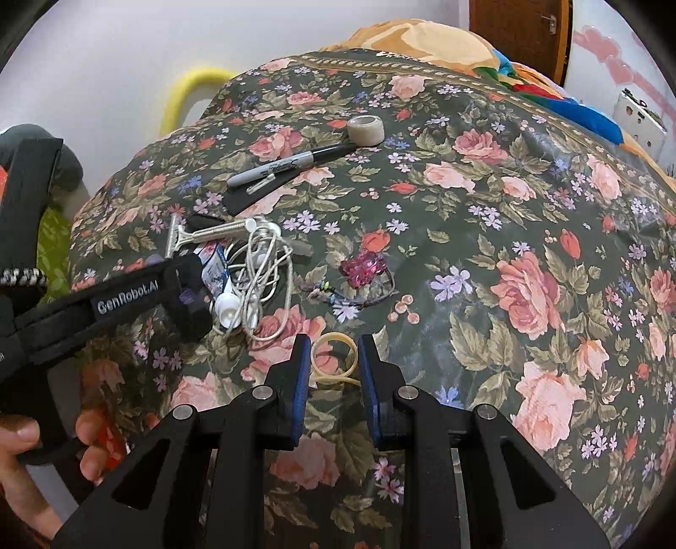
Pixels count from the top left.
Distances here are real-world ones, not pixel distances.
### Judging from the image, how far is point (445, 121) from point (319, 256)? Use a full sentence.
The distance of point (445, 121) from point (319, 256) is about 217mm.

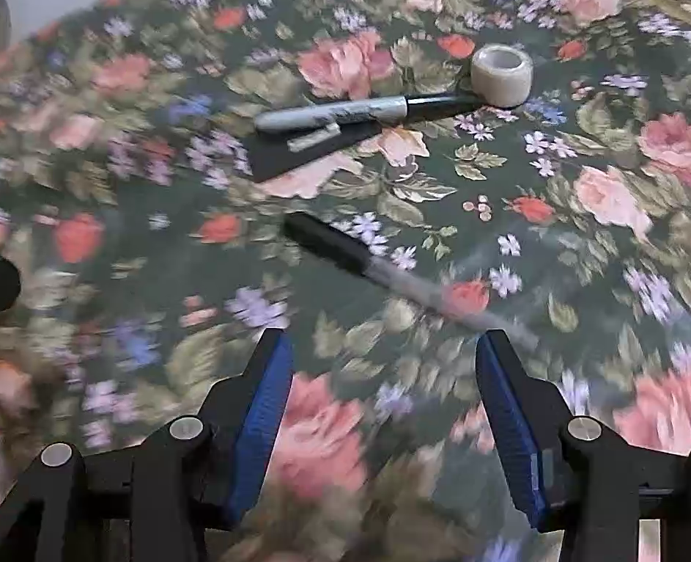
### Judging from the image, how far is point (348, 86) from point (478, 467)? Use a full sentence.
The distance of point (348, 86) from point (478, 467) is about 208mm.

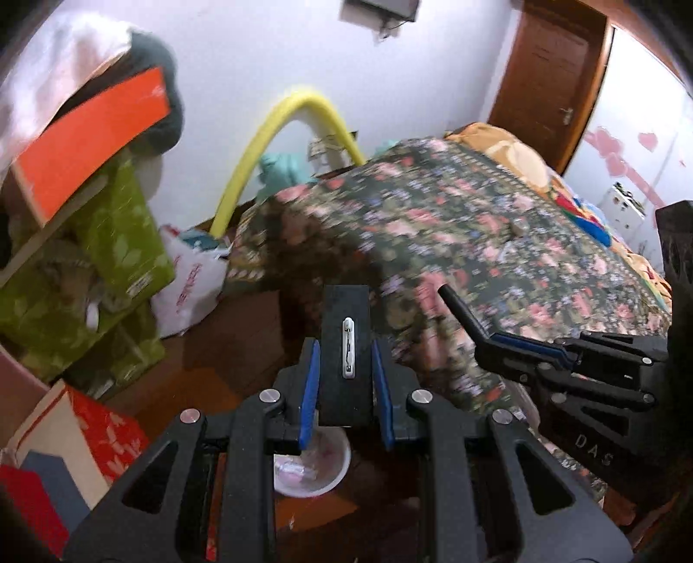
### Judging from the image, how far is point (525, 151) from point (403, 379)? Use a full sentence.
The distance of point (525, 151) from point (403, 379) is about 918mm.

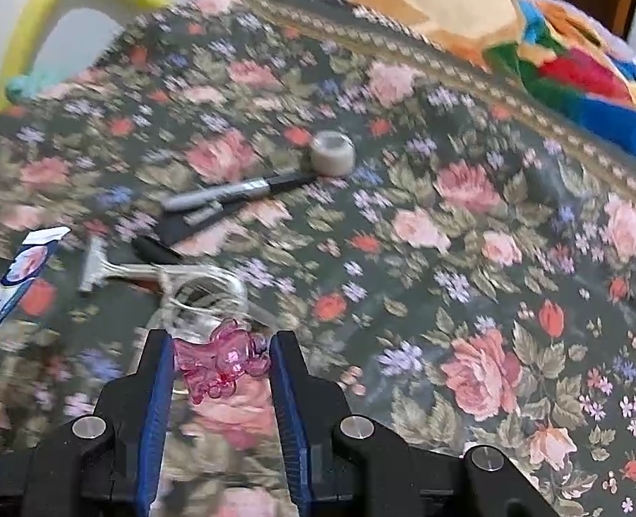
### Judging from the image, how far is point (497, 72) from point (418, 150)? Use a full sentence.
The distance of point (497, 72) from point (418, 150) is about 157mm.

